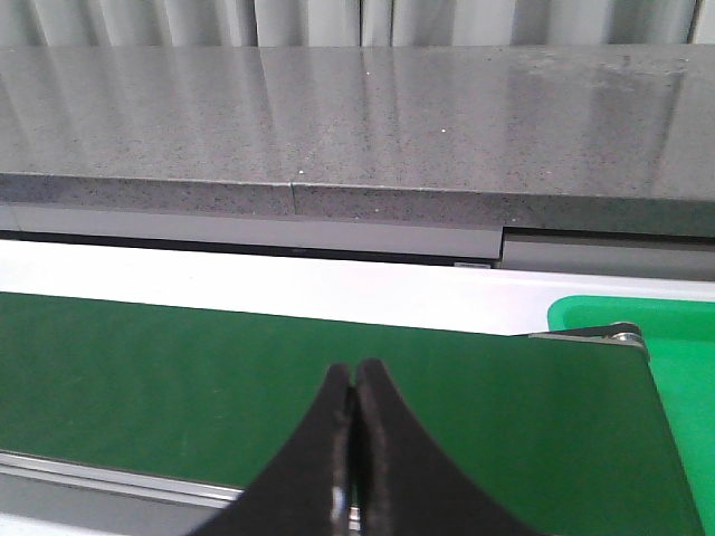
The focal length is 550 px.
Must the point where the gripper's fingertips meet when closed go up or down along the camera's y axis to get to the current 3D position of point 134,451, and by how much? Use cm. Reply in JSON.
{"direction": "down", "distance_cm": 8.6}

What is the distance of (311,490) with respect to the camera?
6.9 cm

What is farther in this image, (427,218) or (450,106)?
(450,106)

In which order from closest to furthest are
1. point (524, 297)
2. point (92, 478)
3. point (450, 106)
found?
1. point (92, 478)
2. point (524, 297)
3. point (450, 106)

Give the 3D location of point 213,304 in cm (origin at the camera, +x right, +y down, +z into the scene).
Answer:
(-14.5, 5.1, 56.9)

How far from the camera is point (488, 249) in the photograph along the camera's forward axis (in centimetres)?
59.5

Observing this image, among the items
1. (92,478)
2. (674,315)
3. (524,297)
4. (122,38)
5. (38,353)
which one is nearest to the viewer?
(92,478)

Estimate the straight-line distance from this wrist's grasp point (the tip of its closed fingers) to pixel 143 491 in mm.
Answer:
265

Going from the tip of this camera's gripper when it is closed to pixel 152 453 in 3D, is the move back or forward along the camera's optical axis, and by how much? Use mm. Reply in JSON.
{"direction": "forward", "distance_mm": 213}

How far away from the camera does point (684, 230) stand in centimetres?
53.2

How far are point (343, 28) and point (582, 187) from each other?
0.733 m

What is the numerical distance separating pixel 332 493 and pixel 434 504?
0.041 ft

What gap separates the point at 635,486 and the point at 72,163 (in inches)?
25.21

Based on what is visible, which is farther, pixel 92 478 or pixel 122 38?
pixel 122 38

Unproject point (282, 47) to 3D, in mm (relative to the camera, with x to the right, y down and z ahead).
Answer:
(-148, -426, 1135)

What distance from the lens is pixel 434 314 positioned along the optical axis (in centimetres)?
53.9

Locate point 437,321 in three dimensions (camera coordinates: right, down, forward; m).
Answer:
(0.080, 0.064, 0.532)

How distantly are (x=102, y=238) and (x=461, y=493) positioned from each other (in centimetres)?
69.4

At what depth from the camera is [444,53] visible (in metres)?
1.042

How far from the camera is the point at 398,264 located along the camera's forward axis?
2.012ft

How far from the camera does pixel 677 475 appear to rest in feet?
0.994

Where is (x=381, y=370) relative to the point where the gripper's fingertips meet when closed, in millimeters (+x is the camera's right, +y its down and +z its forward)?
(2, -10, -11)

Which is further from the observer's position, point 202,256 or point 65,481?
point 202,256

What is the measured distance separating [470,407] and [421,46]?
3.032 feet

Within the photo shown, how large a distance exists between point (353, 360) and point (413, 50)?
0.837 metres

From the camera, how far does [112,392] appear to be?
37.3cm

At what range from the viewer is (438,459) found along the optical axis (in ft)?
0.253
